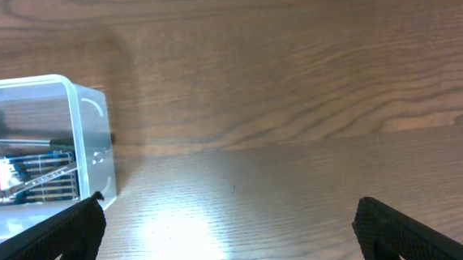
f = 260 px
How far forward is the container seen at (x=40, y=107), measured from the fingertips along where the gripper points in meters? Tell me briefly.
0.288 m more.

sideways move needed to align with the container in meters? Tell me briefly.
Roughly 0.278 m to the left for the container.

